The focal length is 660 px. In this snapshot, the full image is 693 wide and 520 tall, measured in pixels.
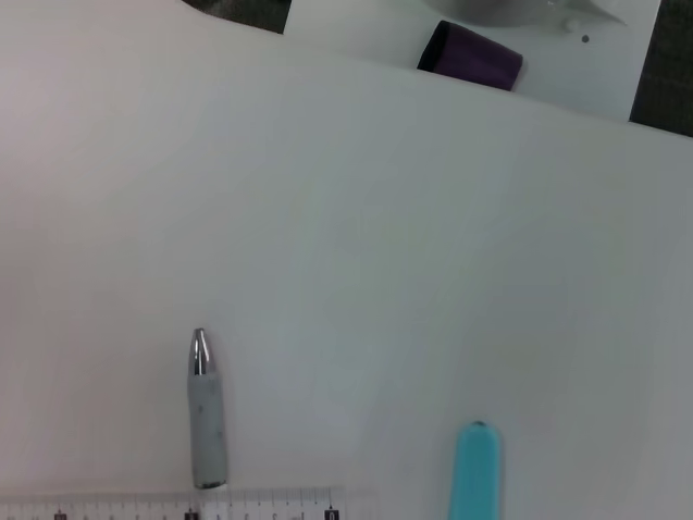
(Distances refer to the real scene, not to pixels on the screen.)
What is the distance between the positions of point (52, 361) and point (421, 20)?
65.6 cm

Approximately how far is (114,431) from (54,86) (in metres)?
0.131

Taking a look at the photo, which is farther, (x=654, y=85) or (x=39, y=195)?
(x=654, y=85)

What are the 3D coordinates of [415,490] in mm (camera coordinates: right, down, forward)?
(25, 84, 243)

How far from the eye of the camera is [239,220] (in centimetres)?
24.7

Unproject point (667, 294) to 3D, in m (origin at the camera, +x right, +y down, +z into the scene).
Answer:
(0.116, 0.012, 0.243)

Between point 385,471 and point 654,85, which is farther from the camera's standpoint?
point 654,85

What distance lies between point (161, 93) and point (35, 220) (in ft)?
0.220

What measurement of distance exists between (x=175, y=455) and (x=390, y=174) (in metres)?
0.131

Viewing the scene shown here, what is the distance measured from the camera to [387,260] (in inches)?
9.66

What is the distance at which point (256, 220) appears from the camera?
24.7 centimetres

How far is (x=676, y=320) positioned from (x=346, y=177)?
13.0cm

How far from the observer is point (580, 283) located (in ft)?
0.799

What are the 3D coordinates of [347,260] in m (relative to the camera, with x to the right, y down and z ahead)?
(0.000, 0.000, 0.246)

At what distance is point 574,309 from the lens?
244 millimetres

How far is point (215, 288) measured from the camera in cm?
24.7

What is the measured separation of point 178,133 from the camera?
0.814 feet

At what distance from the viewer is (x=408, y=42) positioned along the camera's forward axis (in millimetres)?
786

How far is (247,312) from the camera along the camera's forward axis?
24.6 cm

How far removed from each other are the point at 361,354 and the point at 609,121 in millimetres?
124

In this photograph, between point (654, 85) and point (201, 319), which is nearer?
point (201, 319)
